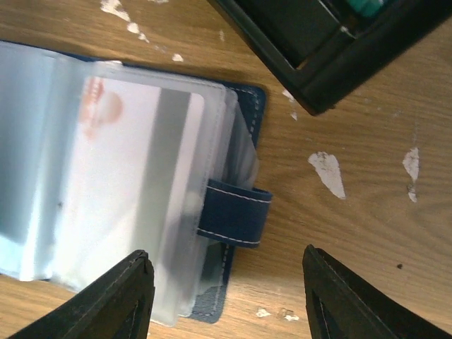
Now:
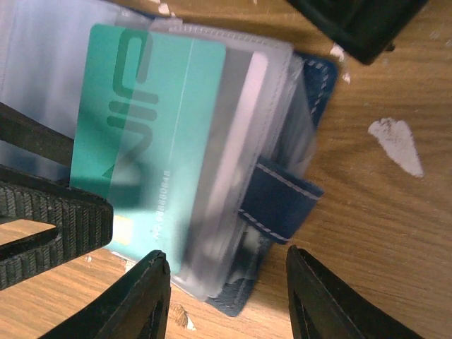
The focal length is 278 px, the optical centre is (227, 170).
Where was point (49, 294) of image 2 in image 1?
out of view
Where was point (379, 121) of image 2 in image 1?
[316, 154]
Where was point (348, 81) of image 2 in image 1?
[295, 119]
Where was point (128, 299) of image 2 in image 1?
on the gripper
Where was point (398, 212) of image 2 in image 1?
[326, 226]
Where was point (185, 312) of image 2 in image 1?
hidden
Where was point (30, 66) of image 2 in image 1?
out of view
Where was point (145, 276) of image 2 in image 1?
on the gripper
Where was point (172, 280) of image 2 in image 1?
hidden
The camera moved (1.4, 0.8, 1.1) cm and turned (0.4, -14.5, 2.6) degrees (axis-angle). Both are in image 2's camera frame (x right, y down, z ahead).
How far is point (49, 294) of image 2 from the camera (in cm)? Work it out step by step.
In image 1: out of view, so can't triangulate
Depth ≈ 14.8 cm
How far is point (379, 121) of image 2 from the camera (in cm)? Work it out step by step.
In image 1: (316, 154)
Lens distortion: small
Without the rotation = (316, 154) rotated by (-0.4, 14.5, -2.6) degrees = (401, 148)
Shift in y = 148 − 121 = 27 px
Pixels from centre = 148 − 170 = -22 px
Depth = (focal length × move down − pixels from centre × move ahead) / shift = (278 × 0.8 − (-22) × 1.1) / 27 = (222.4 − (-24.2)) / 27 = 246.6 / 27 = 9.1 cm
